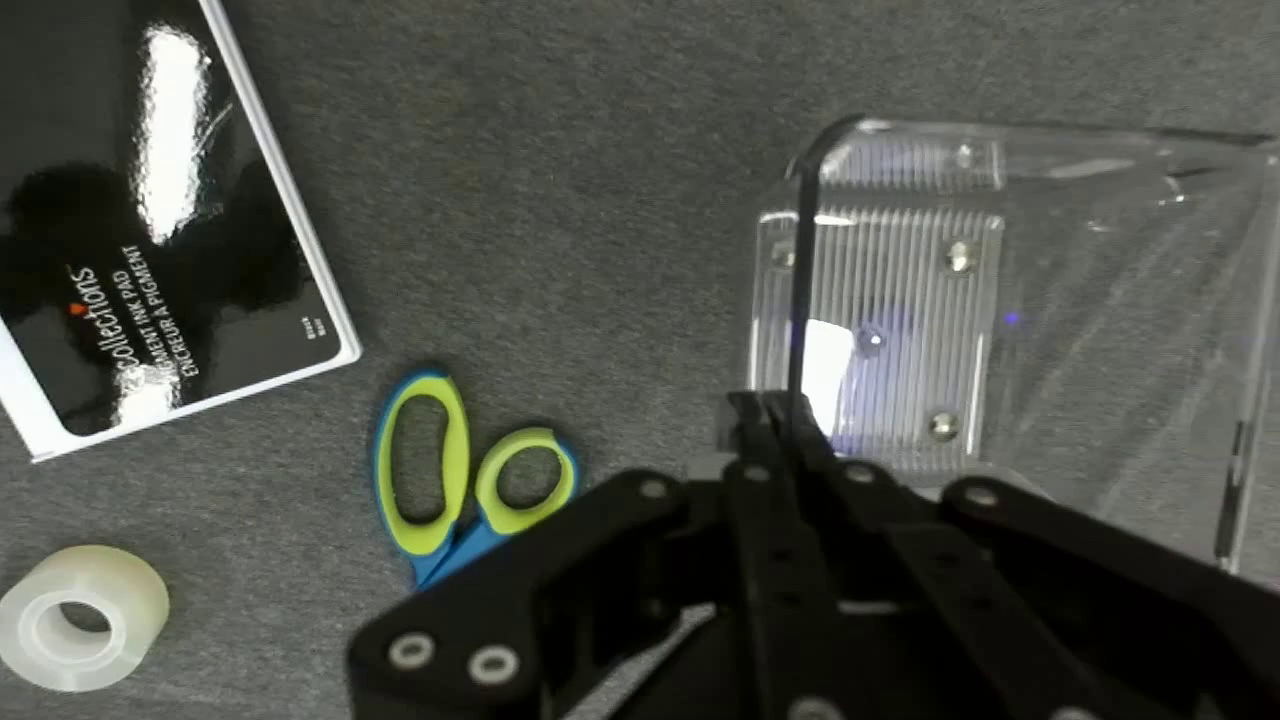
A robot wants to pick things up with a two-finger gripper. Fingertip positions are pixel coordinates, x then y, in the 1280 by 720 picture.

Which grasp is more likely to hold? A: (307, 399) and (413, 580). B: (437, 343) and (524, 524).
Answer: B

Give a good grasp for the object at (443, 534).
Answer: [[367, 441], [587, 462]]

